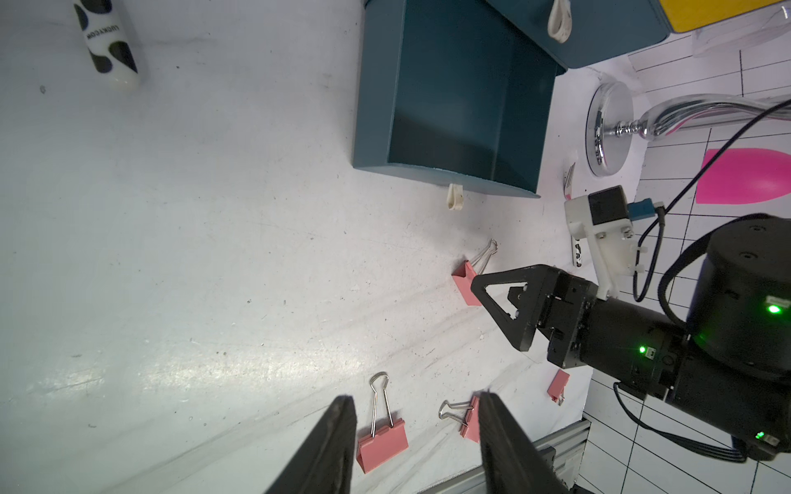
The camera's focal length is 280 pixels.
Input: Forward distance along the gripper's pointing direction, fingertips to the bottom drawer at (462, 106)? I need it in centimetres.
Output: To be level with the bottom drawer at (462, 106), the gripper must still advance 25.5 centimetres.
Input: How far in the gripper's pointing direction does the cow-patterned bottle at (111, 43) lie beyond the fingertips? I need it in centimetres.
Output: The forward offset of the cow-patterned bottle at (111, 43) from the gripper's fingertips along the gripper's axis is 10.1 centimetres.
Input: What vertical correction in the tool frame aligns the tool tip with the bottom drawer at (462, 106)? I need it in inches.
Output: The up/down move of the end effector in its own frame that lines it up with the bottom drawer at (462, 106) is 3.2 inches up.
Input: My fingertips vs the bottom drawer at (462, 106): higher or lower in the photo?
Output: In the photo, the fingertips appear lower than the bottom drawer at (462, 106).
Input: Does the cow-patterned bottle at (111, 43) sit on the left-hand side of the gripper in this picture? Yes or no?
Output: Yes
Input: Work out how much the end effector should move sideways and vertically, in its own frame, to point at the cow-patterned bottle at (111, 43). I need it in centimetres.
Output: The alignment correction needed for the cow-patterned bottle at (111, 43) in the end effector's frame is 14.5 centimetres to the left and 11.1 centimetres up.
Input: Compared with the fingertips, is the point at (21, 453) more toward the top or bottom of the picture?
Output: The point at (21, 453) is closer to the bottom edge than the fingertips.
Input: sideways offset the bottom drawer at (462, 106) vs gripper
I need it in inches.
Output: Seen from the wrist camera, the bottom drawer at (462, 106) is offset from the fingertips by 2.2 inches to the right.
